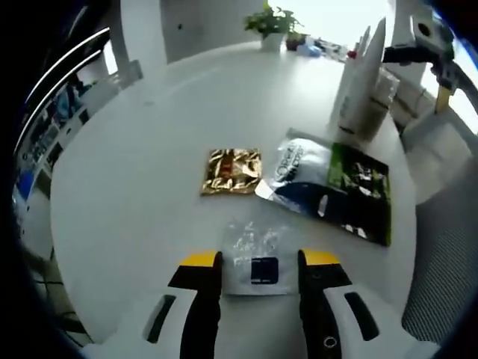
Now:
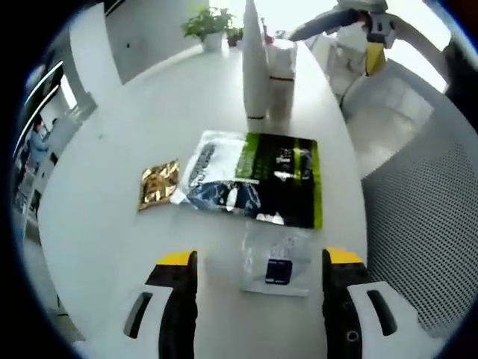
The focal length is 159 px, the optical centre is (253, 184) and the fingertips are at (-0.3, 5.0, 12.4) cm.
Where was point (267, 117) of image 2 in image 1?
[356, 133]
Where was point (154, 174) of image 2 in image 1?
[226, 158]
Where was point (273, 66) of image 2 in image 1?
[377, 90]
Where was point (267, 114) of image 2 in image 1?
[358, 131]
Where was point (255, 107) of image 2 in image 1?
[352, 121]
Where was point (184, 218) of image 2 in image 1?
[264, 214]
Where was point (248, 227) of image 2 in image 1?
[332, 235]
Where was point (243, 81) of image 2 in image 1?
[341, 94]
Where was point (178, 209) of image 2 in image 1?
[258, 203]
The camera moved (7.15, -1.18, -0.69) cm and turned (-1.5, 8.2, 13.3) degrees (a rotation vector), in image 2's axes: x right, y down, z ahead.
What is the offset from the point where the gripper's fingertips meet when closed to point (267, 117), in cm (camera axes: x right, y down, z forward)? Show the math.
Same point in image 1: (356, 133)
Lens distortion: too large to triangulate
Estimated depth ≈ 18.4 cm
Right of the camera ≈ 1.7 cm
Down from the camera ≈ -8.3 cm
From the fingertips = (right, down, depth) − fingertips = (1.7, -8.3, 18.4) − (-0.3, 5.0, 12.4) = (2.0, -13.3, 6.0) cm
Between the fingers? no
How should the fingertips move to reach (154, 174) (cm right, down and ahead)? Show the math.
Same point in image 1: (226, 158)
Lens distortion: too large to triangulate
Estimated depth ≈ 18.3 cm
Right of the camera ≈ -13.4 cm
Down from the camera ≈ -1.3 cm
From the fingertips = (right, down, depth) − fingertips = (-13.4, -1.3, 18.3) − (-0.3, 5.0, 12.4) = (-13.1, -6.3, 5.9) cm
Between the fingers? no
